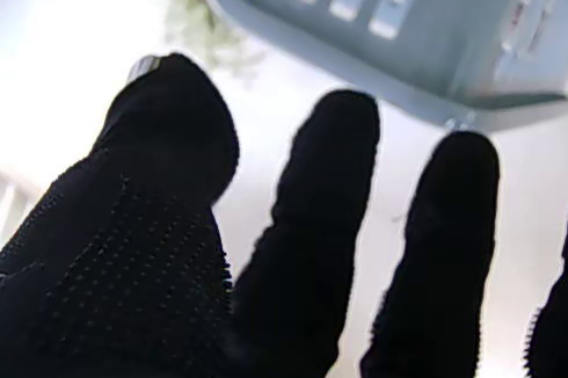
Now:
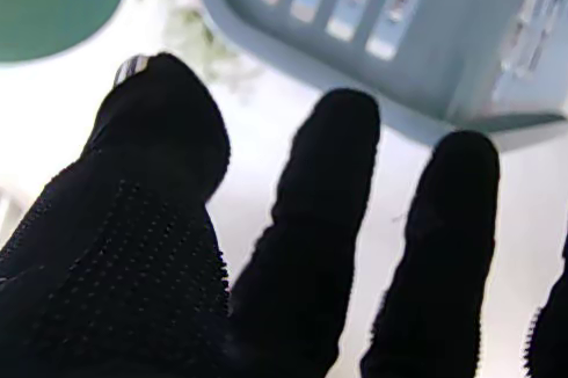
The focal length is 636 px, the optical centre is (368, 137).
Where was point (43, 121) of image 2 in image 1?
[52, 109]
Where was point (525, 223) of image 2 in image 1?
[527, 204]
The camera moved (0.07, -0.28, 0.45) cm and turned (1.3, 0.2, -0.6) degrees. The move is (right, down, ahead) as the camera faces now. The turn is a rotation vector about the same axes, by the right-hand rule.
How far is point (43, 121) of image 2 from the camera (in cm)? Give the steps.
Match in image 1: (52, 109)
Lens distortion: small
Without the rotation = (52, 109) rotated by (-1.3, -0.2, 0.6) degrees = (50, 120)
Shift in x = 50 - 43 = 7 px, too small to triangulate
Estimated depth ≈ 107.6 cm
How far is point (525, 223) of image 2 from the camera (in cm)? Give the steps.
Match in image 1: (527, 204)
Lens distortion: small
Without the rotation = (527, 204) rotated by (-1.3, -0.2, 0.6) degrees = (524, 220)
Shift in y = 220 - 223 = -3 px, too small to triangulate
Estimated depth ≈ 65.8 cm
